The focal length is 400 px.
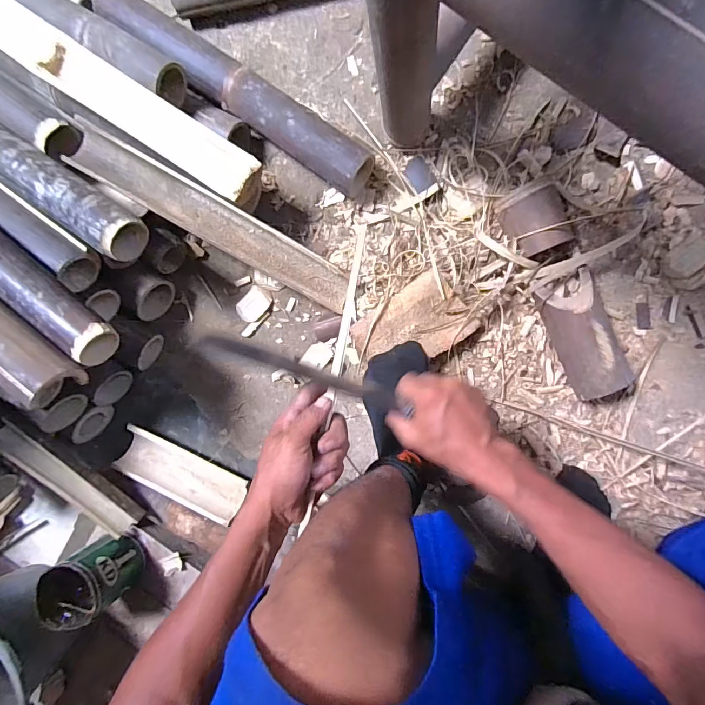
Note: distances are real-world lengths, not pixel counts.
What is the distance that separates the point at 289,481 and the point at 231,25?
709 mm

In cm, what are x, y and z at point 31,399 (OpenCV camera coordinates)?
(-35.3, 5.4, 44.6)

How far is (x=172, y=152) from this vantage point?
1.861ft

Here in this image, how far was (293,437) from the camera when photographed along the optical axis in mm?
374

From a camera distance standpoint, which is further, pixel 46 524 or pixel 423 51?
pixel 46 524

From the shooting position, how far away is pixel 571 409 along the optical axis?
1.967 feet

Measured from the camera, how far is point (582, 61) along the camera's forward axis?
0.27 metres

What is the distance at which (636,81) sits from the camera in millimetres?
261

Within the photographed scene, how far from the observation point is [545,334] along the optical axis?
1.963 feet

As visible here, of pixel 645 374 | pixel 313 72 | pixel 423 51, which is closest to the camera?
pixel 423 51

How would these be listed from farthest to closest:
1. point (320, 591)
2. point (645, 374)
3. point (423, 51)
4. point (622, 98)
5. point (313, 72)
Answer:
point (313, 72)
point (645, 374)
point (423, 51)
point (622, 98)
point (320, 591)

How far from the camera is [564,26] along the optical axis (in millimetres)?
263

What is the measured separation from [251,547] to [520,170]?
603 millimetres

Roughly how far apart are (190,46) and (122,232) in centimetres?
31.2

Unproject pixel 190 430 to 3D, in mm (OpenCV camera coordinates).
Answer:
(-291, 142, 717)

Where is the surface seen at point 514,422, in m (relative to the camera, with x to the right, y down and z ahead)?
(0.254, 0.111, 0.612)

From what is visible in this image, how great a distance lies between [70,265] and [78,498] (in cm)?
36.3

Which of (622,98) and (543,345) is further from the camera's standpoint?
(543,345)

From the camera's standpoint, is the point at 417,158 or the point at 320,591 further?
the point at 417,158

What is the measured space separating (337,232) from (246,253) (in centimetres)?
14.7

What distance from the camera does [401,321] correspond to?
59.8cm

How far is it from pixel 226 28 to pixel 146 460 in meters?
0.72

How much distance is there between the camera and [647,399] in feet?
1.90
